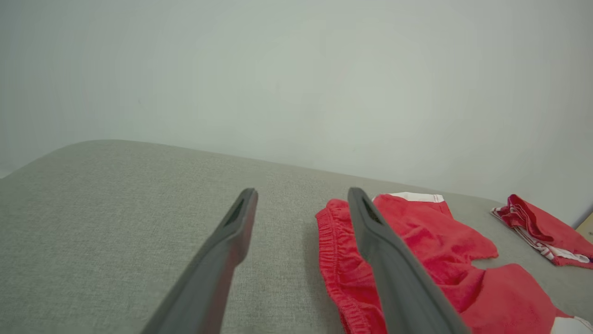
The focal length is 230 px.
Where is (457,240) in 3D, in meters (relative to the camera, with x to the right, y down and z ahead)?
(0.210, 0.085, 0.291)

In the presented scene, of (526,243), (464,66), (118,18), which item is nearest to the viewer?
(526,243)

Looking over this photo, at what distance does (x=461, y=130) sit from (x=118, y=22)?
95.4cm

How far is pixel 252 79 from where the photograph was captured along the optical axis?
1.833ft

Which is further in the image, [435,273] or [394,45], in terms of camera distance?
[394,45]

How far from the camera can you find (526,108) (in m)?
0.690

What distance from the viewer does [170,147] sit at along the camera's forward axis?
0.408m

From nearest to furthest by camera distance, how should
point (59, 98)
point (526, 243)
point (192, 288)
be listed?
point (192, 288) < point (526, 243) < point (59, 98)

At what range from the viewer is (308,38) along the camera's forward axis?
53.4 cm

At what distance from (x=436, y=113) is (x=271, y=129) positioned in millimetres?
488

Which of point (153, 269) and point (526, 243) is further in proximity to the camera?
point (526, 243)

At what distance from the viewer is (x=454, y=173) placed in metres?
0.773

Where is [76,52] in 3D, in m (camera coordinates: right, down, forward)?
(-0.503, -0.281, 0.483)

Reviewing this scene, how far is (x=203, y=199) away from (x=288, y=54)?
42.5 cm

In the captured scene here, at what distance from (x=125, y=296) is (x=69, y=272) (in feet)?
0.179

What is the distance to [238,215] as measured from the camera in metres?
0.088

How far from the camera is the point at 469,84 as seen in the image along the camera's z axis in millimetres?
633

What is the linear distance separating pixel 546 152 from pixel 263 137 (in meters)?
1.017

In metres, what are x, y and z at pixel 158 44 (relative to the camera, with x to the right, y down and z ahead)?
(-0.314, -0.299, 0.498)

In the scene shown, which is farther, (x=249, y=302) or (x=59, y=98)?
(x=59, y=98)

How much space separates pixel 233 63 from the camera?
0.537 m

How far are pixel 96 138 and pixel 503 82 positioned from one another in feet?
3.799

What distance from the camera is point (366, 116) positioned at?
0.639 meters
